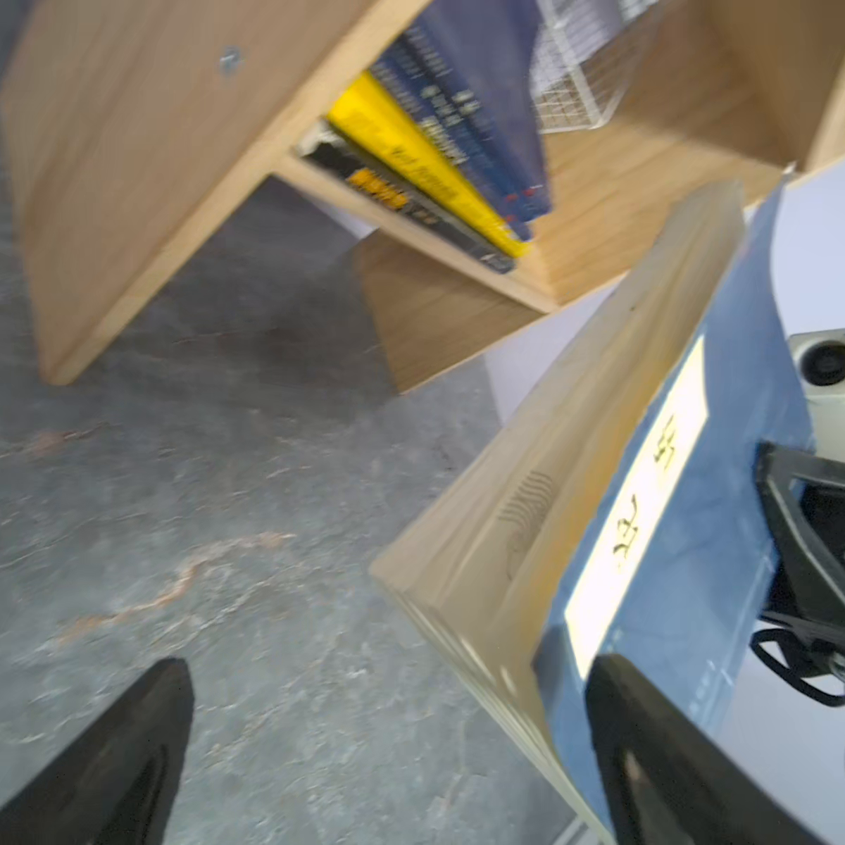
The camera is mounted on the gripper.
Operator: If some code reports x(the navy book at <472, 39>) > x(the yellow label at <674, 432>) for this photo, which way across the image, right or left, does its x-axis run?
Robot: Left.
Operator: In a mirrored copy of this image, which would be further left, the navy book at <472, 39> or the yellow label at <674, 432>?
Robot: The yellow label.
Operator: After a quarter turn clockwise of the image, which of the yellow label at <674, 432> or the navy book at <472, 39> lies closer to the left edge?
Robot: The yellow label.
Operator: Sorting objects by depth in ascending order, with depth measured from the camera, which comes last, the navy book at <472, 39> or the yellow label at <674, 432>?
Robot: The navy book.
